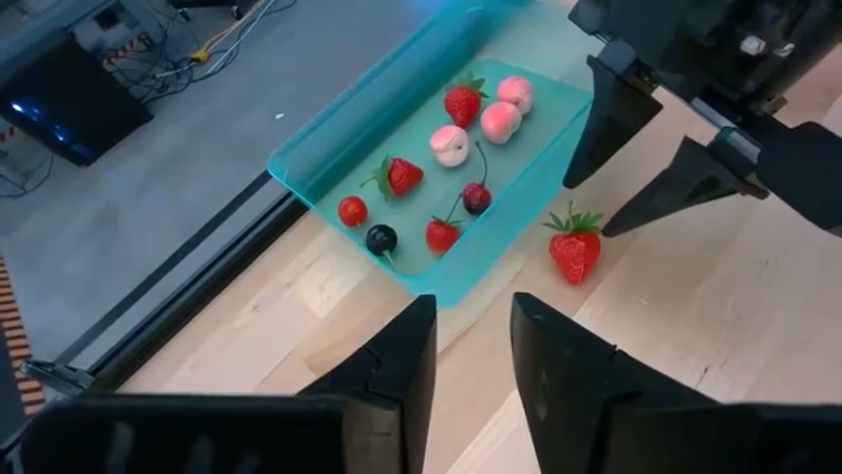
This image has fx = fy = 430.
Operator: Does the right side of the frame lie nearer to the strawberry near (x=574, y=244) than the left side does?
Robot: yes
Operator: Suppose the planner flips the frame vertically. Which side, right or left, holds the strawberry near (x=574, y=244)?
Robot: right
